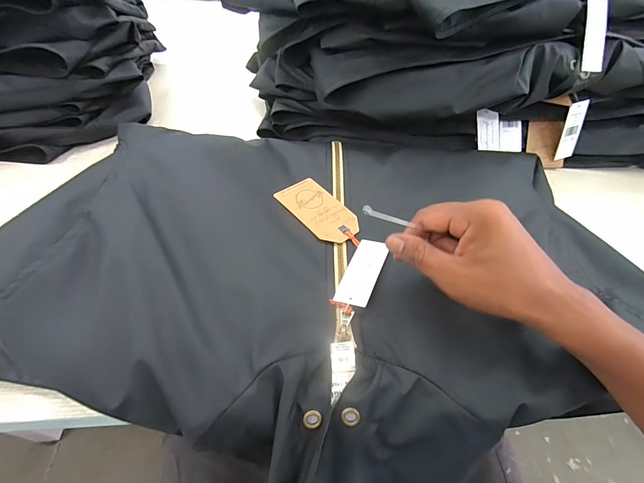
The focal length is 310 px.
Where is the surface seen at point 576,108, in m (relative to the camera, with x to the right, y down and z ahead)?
(0.358, -0.188, 0.443)

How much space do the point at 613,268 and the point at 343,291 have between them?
263mm

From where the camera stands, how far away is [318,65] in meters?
0.42

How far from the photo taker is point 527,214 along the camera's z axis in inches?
14.16

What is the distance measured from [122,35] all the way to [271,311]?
1.556 ft

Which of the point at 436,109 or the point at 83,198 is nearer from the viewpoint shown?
the point at 83,198

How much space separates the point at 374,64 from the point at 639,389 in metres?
0.40

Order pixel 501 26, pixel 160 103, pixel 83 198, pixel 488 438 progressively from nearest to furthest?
pixel 488 438, pixel 83 198, pixel 501 26, pixel 160 103

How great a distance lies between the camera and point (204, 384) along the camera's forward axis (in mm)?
230

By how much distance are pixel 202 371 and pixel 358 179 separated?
275 mm

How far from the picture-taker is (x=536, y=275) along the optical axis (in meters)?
0.21

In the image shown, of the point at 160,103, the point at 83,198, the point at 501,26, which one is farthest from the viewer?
the point at 160,103

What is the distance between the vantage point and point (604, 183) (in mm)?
487

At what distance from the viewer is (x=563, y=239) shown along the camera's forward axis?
1.103ft

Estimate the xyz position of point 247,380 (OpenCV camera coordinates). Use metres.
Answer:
(-0.057, 0.107, 0.241)

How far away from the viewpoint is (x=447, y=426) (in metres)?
0.24

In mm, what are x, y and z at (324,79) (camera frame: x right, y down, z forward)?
(3, -212, 412)

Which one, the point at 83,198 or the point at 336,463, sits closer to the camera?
the point at 336,463

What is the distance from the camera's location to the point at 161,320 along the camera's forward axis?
0.24 metres

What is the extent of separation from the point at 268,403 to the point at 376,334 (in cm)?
10.3

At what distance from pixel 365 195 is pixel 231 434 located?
0.912 feet

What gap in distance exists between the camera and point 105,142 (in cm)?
46.5

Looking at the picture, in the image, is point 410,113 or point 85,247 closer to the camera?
point 85,247
